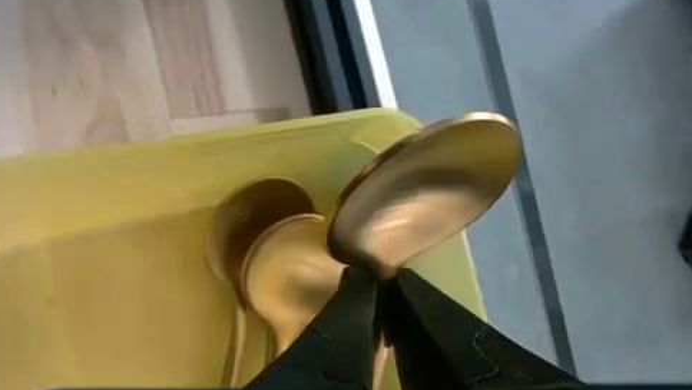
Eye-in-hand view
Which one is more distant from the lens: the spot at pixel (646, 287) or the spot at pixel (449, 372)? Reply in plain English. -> Comparing the spot at pixel (449, 372) and the spot at pixel (646, 287), the more distant object is the spot at pixel (646, 287).
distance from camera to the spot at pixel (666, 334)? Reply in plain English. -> Relative to the camera, the spot at pixel (666, 334) sits at a depth of 5.6 feet.
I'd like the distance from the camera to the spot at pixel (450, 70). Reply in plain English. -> In this image, the depth of the spot at pixel (450, 70) is roughly 4.6 feet.
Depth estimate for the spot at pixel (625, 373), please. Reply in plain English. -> From the lens, the spot at pixel (625, 373) is about 5.1 feet away.
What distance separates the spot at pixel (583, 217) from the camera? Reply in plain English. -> The depth of the spot at pixel (583, 217) is 5.2 feet.
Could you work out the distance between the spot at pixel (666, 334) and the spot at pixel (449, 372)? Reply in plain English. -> The spot at pixel (449, 372) lies at a distance from the spot at pixel (666, 334) of about 6.8 feet.
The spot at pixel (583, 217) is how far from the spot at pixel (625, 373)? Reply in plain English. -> The real-world distance between the spot at pixel (625, 373) and the spot at pixel (583, 217) is approximately 1.8 feet.
